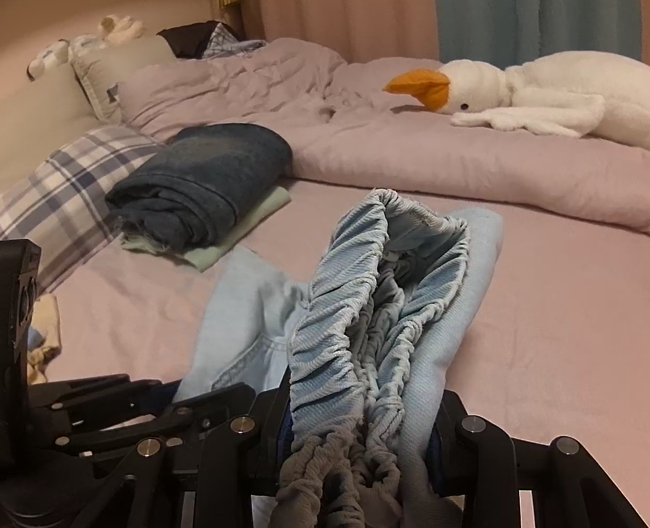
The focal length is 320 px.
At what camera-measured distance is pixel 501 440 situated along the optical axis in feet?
0.201

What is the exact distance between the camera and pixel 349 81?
867 millimetres

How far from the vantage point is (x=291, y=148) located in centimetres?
47.4

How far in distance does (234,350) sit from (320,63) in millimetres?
1051

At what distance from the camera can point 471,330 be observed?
23.1 centimetres

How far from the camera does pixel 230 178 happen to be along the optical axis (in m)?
0.374

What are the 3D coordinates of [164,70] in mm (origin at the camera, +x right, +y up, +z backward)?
(-418, 490, -641)

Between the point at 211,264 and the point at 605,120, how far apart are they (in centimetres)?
64.0

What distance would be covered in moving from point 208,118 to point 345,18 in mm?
783

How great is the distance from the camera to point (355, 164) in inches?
17.21

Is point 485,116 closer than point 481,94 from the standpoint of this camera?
Yes

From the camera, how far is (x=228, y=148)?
405mm

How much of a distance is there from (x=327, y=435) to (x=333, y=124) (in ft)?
1.581

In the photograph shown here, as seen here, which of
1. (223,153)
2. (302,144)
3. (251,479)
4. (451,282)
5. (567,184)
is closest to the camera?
(251,479)

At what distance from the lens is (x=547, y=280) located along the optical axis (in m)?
0.252

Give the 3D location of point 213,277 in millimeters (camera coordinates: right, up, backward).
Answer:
(-127, -14, -352)

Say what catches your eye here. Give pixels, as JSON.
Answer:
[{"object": "gathered elastic waistband", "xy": [358, 321]}, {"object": "plaid pillow", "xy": [55, 190]}]

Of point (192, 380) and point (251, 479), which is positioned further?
point (192, 380)
